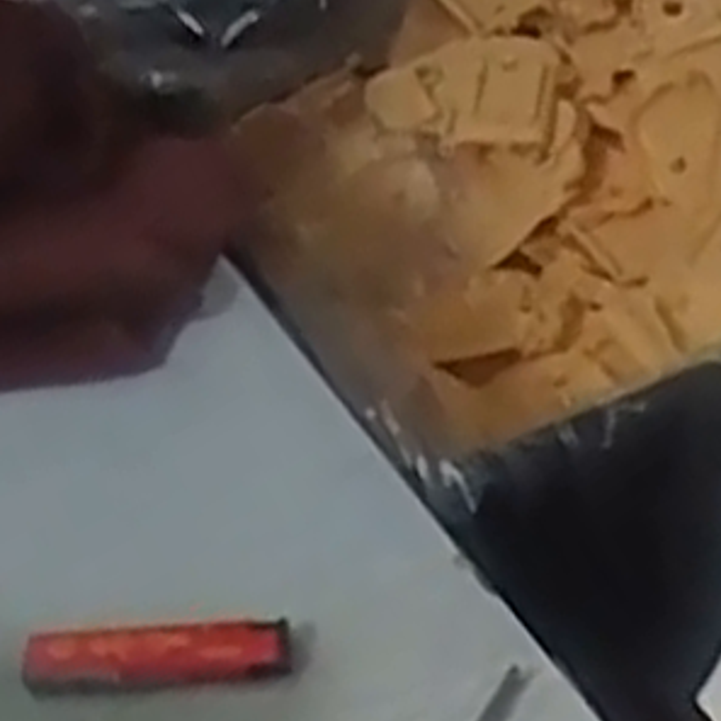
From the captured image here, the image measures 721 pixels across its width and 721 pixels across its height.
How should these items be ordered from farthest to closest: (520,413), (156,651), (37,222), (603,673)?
(520,413) → (37,222) → (603,673) → (156,651)

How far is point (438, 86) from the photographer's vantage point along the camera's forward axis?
35.01 inches

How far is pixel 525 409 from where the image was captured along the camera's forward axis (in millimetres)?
811

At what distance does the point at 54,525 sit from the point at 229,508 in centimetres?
5.9

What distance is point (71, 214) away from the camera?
67.6 cm

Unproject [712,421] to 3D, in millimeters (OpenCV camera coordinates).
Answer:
(124, 21, 622)

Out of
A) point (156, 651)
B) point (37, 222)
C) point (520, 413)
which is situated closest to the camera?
point (156, 651)

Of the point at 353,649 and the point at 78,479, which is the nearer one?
the point at 353,649

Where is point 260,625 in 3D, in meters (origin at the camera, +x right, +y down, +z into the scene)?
(-0.030, 0.078, 0.518)

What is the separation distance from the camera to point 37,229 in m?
0.67

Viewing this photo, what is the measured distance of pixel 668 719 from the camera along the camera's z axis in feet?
1.86

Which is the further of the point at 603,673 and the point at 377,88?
the point at 377,88

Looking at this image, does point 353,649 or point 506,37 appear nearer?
point 353,649

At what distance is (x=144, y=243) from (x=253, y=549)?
0.17 metres

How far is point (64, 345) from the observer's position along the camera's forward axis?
24.85 inches

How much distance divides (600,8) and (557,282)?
0.476ft

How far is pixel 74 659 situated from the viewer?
517mm

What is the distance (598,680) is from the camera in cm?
57.1

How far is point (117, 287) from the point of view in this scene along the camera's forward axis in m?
0.65

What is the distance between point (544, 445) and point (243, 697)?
0.16m

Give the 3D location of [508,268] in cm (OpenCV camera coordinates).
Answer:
(7.3, -4.6, 86.9)

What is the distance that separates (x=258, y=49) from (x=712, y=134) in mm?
231

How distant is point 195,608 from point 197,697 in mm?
37
